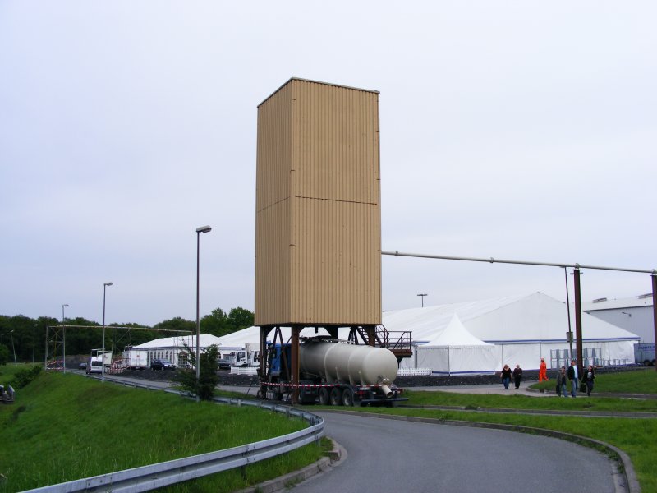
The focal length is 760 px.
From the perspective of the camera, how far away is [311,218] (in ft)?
123

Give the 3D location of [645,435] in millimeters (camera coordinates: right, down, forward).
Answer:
(6701, 3996, 16141)

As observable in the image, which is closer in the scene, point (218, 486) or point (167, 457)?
point (218, 486)

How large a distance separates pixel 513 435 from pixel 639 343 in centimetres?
6631

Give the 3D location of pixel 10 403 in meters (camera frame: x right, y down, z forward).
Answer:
(-26.00, 12.78, 62.47)

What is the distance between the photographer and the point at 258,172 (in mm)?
41406

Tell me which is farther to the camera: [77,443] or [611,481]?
[77,443]

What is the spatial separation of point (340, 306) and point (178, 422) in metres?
12.0

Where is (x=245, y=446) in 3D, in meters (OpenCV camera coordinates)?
(-1.31, 3.14, 12.02)

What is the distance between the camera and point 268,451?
1288 centimetres

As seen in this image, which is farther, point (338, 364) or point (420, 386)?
point (420, 386)

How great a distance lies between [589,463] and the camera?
47.2ft

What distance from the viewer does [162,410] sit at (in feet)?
107

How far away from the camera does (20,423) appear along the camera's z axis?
158ft

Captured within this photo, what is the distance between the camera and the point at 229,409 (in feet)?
85.6

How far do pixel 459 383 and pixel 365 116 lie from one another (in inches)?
762

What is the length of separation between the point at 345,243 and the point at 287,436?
25.1m

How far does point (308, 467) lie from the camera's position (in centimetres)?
1347

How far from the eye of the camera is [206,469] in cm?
1095

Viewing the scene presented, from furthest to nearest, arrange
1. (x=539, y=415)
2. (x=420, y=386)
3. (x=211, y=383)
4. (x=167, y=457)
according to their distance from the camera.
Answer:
(x=420, y=386) → (x=211, y=383) → (x=539, y=415) → (x=167, y=457)

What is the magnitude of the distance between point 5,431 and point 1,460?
1595cm

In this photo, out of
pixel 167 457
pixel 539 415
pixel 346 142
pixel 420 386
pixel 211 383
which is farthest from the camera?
pixel 420 386

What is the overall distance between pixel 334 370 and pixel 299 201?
8.33 m
